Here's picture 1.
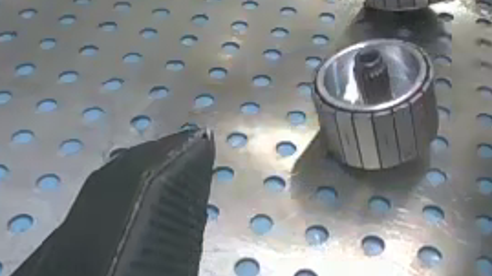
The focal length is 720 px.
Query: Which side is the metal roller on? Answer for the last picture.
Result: right
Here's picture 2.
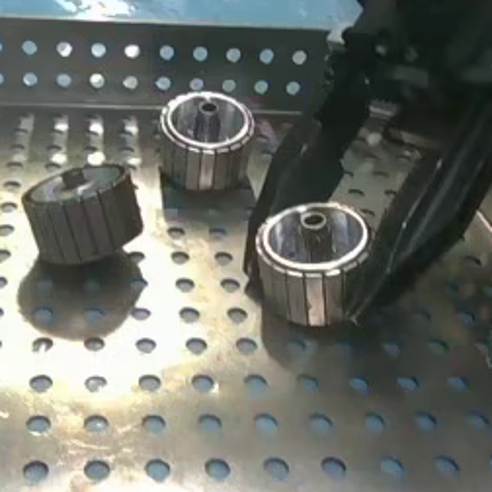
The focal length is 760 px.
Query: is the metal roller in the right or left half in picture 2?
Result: left
